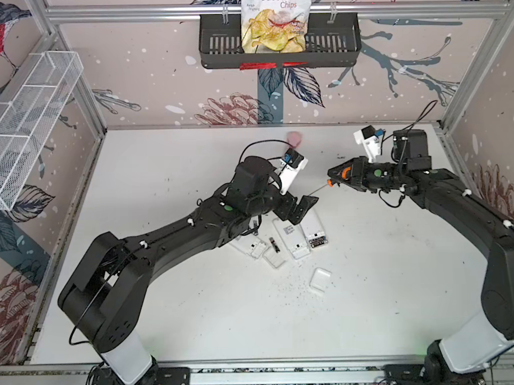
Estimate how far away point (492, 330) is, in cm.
51.7
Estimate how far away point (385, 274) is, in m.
0.902
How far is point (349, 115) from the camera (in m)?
1.255
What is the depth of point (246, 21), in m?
0.888
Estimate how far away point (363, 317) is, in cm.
84.1
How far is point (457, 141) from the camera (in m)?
1.243
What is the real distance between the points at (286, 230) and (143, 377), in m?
0.468
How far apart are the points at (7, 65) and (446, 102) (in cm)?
127.6
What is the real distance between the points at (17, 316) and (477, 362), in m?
0.954
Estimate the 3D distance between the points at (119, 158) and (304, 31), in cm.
70.3
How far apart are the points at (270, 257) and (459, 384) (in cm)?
45.8
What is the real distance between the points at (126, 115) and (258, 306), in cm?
76.4
